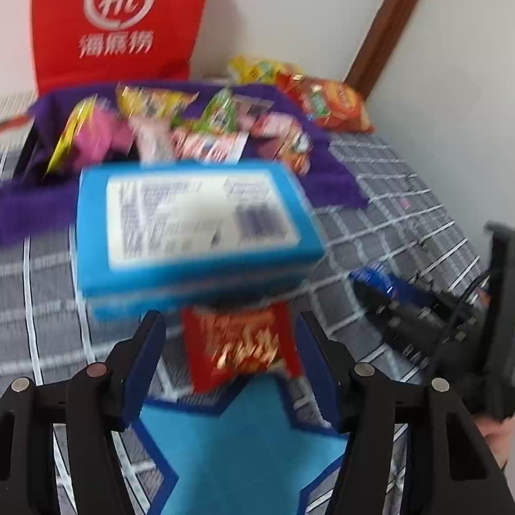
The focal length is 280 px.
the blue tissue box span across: 96 mm
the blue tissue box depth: 150 mm
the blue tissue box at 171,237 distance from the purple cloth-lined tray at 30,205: 123 mm
